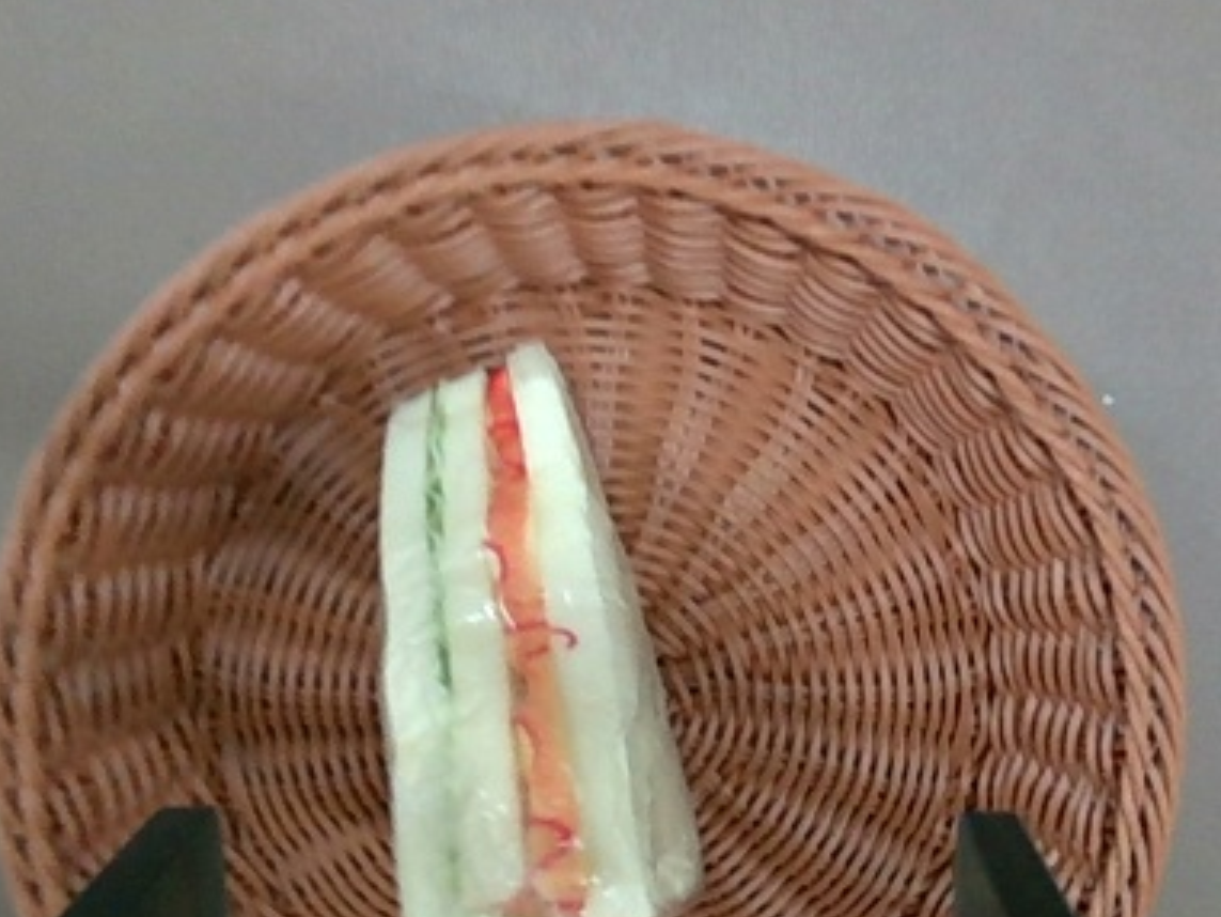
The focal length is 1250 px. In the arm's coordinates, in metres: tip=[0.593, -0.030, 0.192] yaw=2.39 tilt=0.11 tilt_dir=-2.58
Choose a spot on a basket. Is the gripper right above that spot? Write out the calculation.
Basket: pixel (940, 482)
Going straight down, the gripper lands at: (618, 653)
Gap right in the image: about 0.086 m
Gap up in the image: about 0.026 m
Image right, in the arm's axes = (cos(yaw), sin(yaw)) = (cos(2.39), sin(2.39)) = (-0.731, 0.683)
Image up, in the arm's axes = (-sin(yaw), cos(yaw)) = (-0.683, -0.731)
Move = gap right * image right + gap up * image up = 0.086 * (-0.731, 0.683) + 0.026 * (-0.683, -0.731) = (-0.081, 0.040) m
Goal = tip + move = (0.593, -0.030) + (-0.081, 0.040) = (0.512, 0.010) m
Distance to move = sqrt((-0.081)^2 + 0.040^2) = 0.090 m
Lined up (within 0.02 m)? 0.090 >= 0.02, so no
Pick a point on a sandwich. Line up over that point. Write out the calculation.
Sandwich: pixel (517, 674)
Going straight down, the gripper lands at: (618, 653)
Gap right in the image: about -0.021 m
Gap up in the image: about -0.003 m
Image right, in the arm's axes = (cos(yaw), sin(yaw)) = (cos(2.39), sin(2.39)) = (-0.731, 0.683)
Image up, in the arm's axes = (-sin(yaw), cos(yaw)) = (-0.683, -0.731)
Move = gap right * image right + gap up * image up = -0.021 * (-0.731, 0.683) + (-0.003) * (-0.683, -0.731) = (0.017, -0.012) m
Goal = tip + move = (0.593, -0.030) + (0.017, -0.012) = (0.610, -0.042) m
Distance to move = sqrt(0.017^2 + (-0.012)^2) = 0.021 m
Lined up before moving (within 0.02 m)? 0.021 >= 0.02, so no
